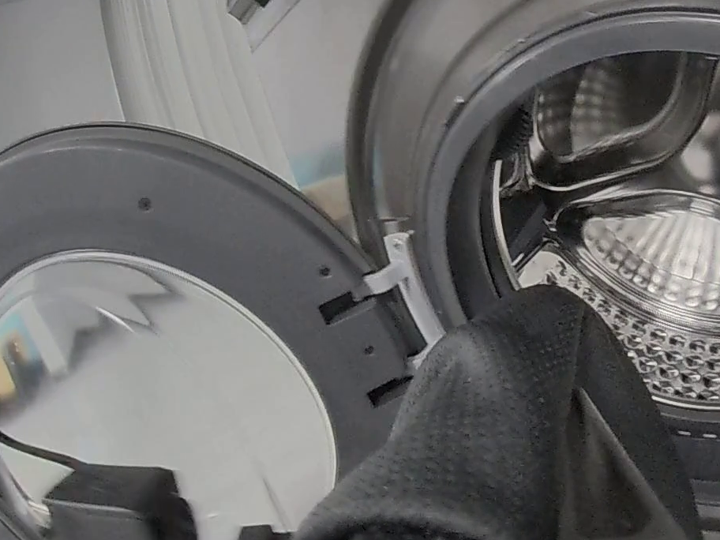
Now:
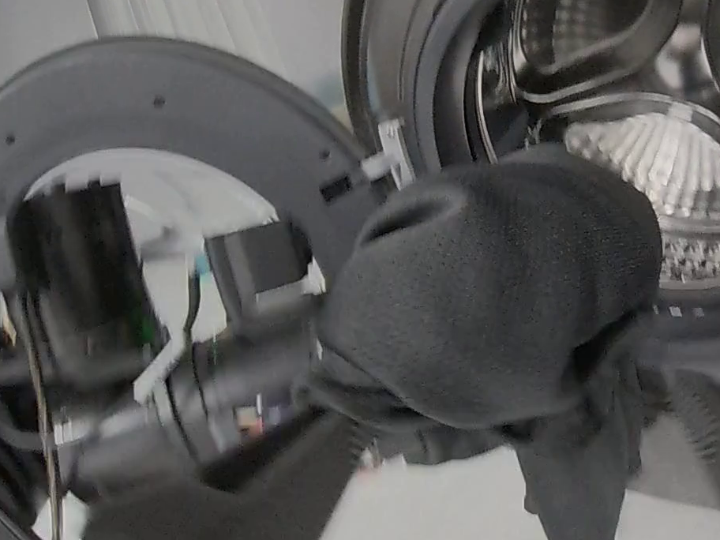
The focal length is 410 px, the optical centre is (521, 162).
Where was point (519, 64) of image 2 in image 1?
[536, 153]
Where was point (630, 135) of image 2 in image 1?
[651, 227]
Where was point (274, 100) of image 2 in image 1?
[269, 206]
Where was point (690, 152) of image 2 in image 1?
[714, 242]
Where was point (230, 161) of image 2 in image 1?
[220, 270]
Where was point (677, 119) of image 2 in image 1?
[701, 213]
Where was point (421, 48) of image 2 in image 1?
[430, 158]
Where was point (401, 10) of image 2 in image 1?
[412, 110]
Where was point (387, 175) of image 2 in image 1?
[394, 289]
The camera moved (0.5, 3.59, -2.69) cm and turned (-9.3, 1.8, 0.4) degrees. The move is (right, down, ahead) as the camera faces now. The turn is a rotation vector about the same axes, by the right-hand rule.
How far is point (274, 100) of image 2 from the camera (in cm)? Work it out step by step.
Match in image 1: (269, 206)
Lens distortion: too large to triangulate
Depth: about 26.9 cm
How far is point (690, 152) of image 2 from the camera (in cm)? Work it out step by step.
Match in image 1: (714, 242)
Lens distortion: too large to triangulate
Depth: about 51.6 cm
